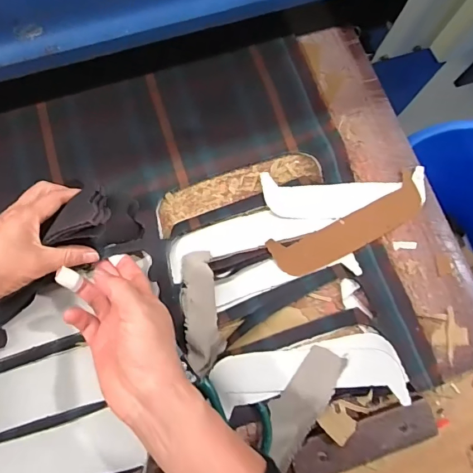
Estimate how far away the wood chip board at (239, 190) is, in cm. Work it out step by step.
Opposite edges: (157, 220), (318, 161)
True size ≈ 20.2 cm
Size in the image = √((318 − 157)² + (220 − 161)²) = 171 px
Focal length ≈ 420 px
Depth = focal length × true size ÷ size in the image = 420 × 20.2 ÷ 171 = 49.6 cm
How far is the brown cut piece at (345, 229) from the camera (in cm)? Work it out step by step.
Opposite edges: (276, 264), (420, 193)
True size ≈ 18.4 cm
Size in the image = √((420 − 276)² + (264 − 193)²) = 161 px
Depth = focal length × true size ÷ size in the image = 420 × 18.4 ÷ 161 = 48.0 cm
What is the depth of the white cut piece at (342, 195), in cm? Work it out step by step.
Opposite edges: (263, 198), (426, 192)
True size ≈ 18.9 cm
Size in the image = √((426 − 263)² + (198 − 192)²) = 163 px
Depth = focal length × true size ÷ size in the image = 420 × 18.9 ÷ 163 = 48.7 cm
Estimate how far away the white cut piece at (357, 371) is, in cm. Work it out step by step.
Opposite edges: (209, 378), (403, 367)
True size ≈ 19.7 cm
Size in the image = √((403 − 209)² + (378 − 367)²) = 194 px
Depth = focal length × true size ÷ size in the image = 420 × 19.7 ÷ 194 = 42.6 cm
